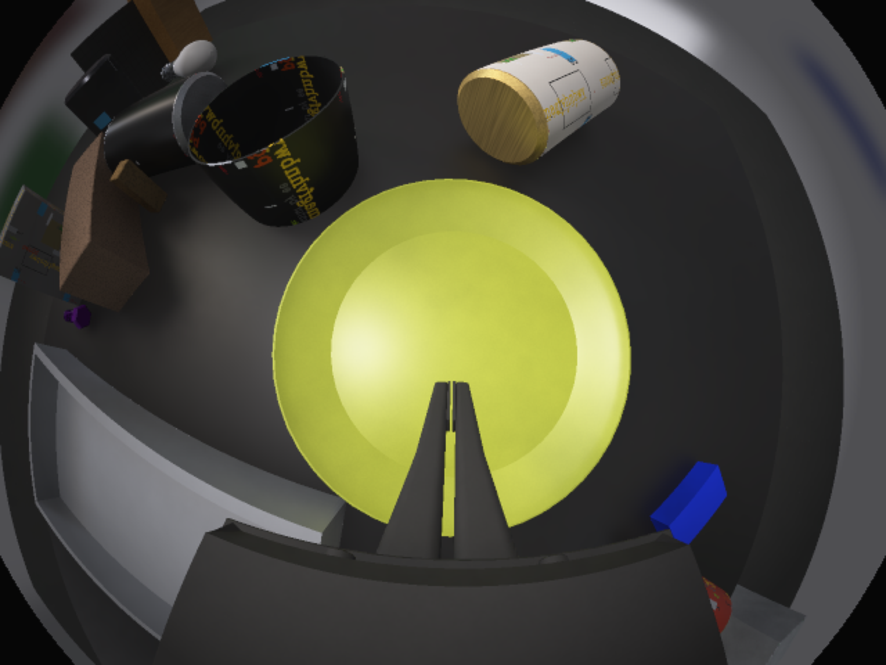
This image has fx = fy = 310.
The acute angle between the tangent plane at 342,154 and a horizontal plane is 87 degrees.
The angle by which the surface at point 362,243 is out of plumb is 66 degrees.
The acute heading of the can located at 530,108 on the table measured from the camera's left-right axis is 46 degrees.
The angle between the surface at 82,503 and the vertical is 90 degrees.
